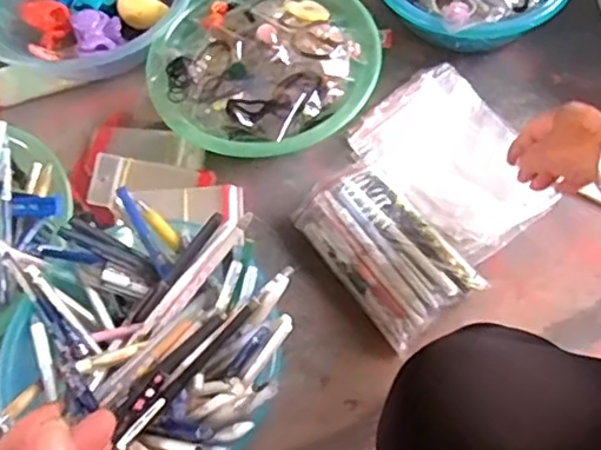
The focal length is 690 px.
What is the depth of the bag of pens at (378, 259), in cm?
63.7
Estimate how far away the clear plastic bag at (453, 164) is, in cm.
69.5
